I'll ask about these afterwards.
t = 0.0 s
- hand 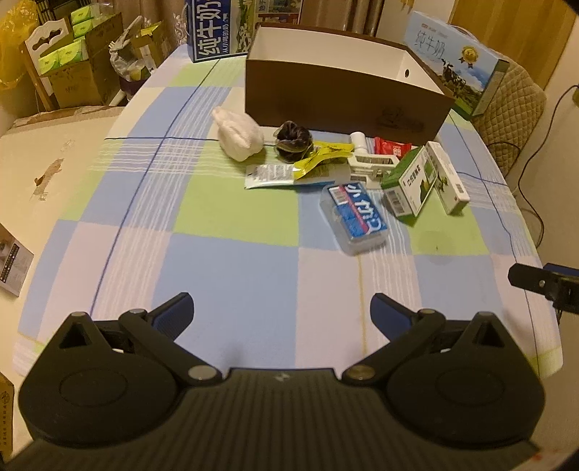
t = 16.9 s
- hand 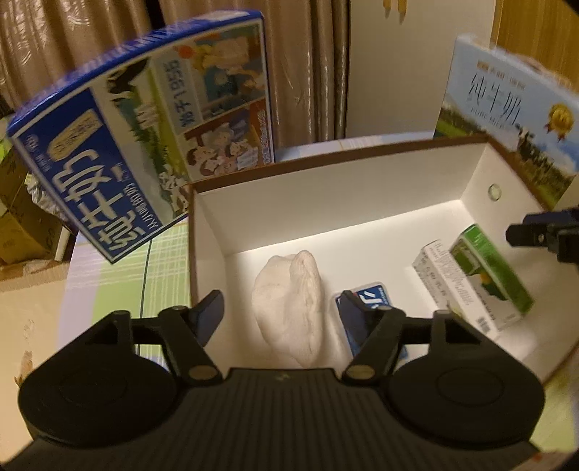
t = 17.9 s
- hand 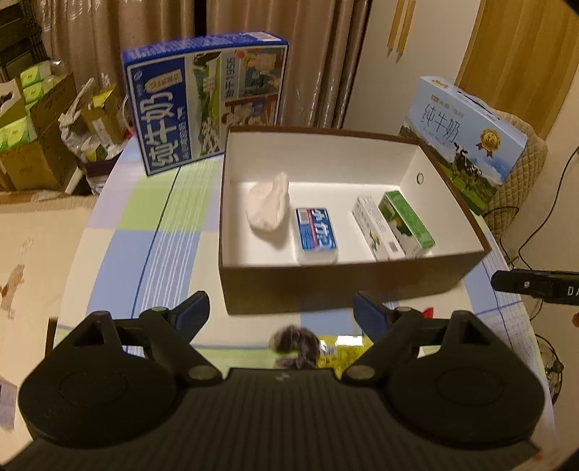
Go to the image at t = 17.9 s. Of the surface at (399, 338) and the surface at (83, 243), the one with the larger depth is the surface at (83, 243).
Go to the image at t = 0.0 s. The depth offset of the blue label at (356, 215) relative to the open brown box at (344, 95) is -6 centimetres.
